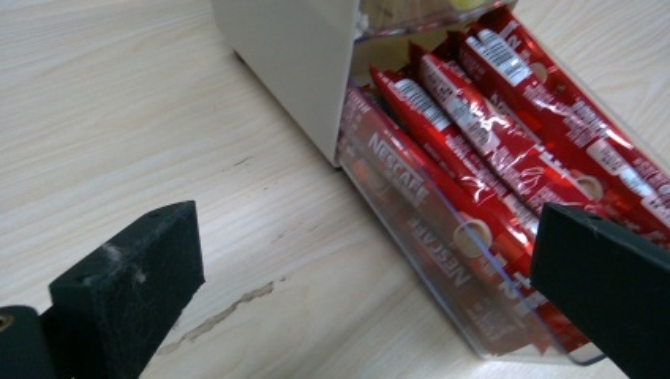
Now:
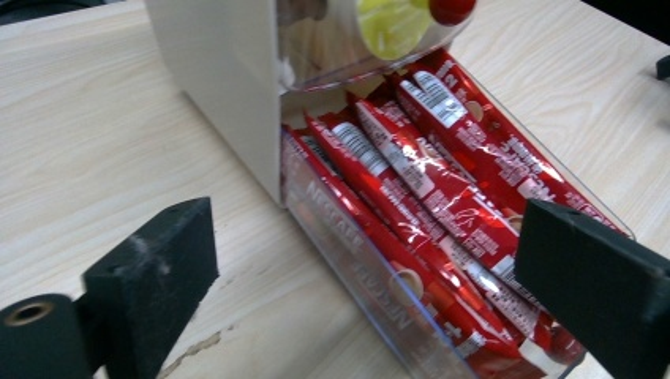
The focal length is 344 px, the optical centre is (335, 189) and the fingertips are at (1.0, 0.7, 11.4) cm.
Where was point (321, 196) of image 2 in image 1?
[384, 148]
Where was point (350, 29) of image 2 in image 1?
out of view
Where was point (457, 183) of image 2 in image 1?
[523, 142]
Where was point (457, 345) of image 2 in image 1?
[526, 295]
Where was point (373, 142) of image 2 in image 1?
[436, 99]
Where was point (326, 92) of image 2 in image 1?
[392, 44]
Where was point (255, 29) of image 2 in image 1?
out of view
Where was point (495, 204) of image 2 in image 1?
[563, 163]
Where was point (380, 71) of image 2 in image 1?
[445, 23]
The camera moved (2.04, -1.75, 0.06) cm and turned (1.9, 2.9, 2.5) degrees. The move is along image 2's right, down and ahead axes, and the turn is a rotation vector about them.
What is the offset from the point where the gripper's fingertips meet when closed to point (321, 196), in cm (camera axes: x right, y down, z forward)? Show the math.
Match in image 1: (384, 148)
Lens distortion: small
Corrected for the turn = (384, 148) rotated by (-1.9, -2.9, -2.5) degrees = (365, 158)
Disparity in x = 365 − 321 = 44 px
Pixels from centre = 365 − 335 = 30 px
Depth = (focal length × move right − pixels from centre × move ahead) / disparity = (344 × 2.04 − 30 × 0.06) / 44 = (701.76 − 1.8) / 44 = 699.96 / 44 = 15.9 cm
Right of the camera = (x − centre x) × depth / focal length = (321 − 335) × 15.9 / 344 = -0.6 cm
Down from the camera = (y − centre y) × depth / focal length = (196 − 189) × 15.9 / 344 = 0.3 cm
From the fingertips = (right, down, depth) − fingertips = (-0.6, 0.3, 15.9) − (1.0, 0.7, 11.4) = (-1.6, -0.4, 4.5) cm
If I closed now, would that point be between the fingertips? no
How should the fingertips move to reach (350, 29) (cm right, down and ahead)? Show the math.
Match in image 1: out of view, so can't triangulate
Depth ≈ 13.3 cm
Right of the camera = (x − centre x) × depth / focal length = (350 − 335) × 13.3 / 344 = 0.6 cm
Down from the camera = (y − centre y) × depth / focal length = (29 − 189) × 13.3 / 344 = -6.2 cm
From the fingertips = (right, down, depth) − fingertips = (0.6, -6.2, 13.3) − (1.0, 0.7, 11.4) = (-0.4, -6.9, 1.9) cm
If I closed now, would that point be between the fingertips? no
